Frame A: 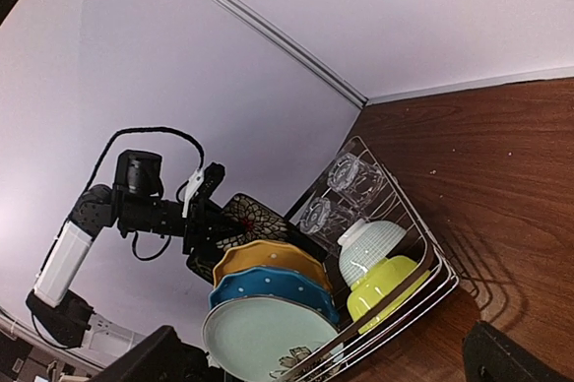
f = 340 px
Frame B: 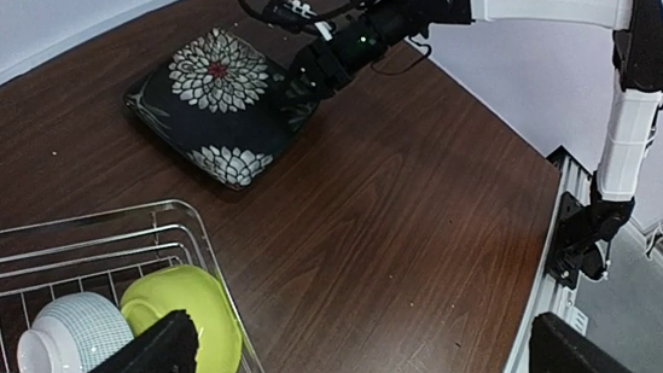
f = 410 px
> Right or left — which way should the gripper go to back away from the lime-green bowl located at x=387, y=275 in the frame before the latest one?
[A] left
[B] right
[A]
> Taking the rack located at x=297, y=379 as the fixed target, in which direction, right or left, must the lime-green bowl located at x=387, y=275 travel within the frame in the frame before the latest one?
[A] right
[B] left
[B]
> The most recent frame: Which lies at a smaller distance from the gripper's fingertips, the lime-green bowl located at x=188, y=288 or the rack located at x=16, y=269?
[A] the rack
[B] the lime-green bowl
[B]
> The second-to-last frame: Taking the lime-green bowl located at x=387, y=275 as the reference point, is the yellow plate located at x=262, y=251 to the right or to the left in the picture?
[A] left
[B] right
[A]
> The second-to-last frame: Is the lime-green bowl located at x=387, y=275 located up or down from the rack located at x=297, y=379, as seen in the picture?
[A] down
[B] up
[B]
